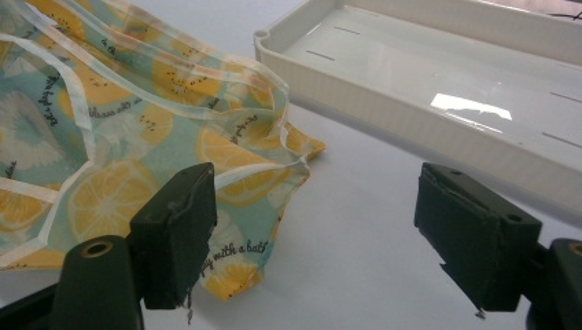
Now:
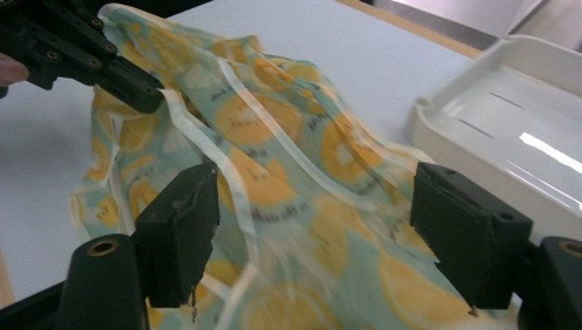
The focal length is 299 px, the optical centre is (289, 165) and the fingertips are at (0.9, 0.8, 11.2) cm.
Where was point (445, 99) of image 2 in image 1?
[289, 34]
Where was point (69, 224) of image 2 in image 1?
out of view
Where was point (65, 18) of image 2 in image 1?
out of view
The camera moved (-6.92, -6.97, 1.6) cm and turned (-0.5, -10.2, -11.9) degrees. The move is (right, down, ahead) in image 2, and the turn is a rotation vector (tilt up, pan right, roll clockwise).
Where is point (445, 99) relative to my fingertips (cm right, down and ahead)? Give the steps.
Match in image 1: (289, 34)
Lens distortion: small
Without the rotation = (289, 34) rotated by (0.5, 10.2, 11.9) degrees = (371, 36)
Shift in x = 371 - 445 = -74 px
Pixels from centre = 371 - 289 = 82 px
Depth = (focal length * move right - pixels from centre * move ahead) / shift = (299 * (-6.92) - 82 * 1.6) / (-74) = (-2069.08 - 131.2) / (-74) = -2200.28 / (-74) = 29.7 cm
Right of the camera = (x - centre x) * depth / focal length = (445 - 289) * 29.7 / 299 = 15.5 cm
Down from the camera = (y - centre y) * depth / focal length = (99 - 165) * 29.7 / 299 = -6.6 cm
From the fingertips = (right, down, depth) - fingertips = (15.5, -6.6, 29.7) - (0.9, 0.8, 11.2) = (14.6, -7.4, 18.5) cm
Would the fingertips close on that exact spot? no
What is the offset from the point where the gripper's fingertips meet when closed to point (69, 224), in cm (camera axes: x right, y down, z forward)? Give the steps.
Match in image 1: out of view, so can't triangulate
Depth by eye: about 24.7 cm
Right of the camera: about -18.4 cm
Down from the camera: about 4.9 cm
From the fingertips = (right, down, depth) - fingertips = (-18.4, 4.9, 24.7) - (0.9, 0.8, 11.2) = (-19.3, 4.1, 13.5) cm
Would the fingertips close on that exact spot? no
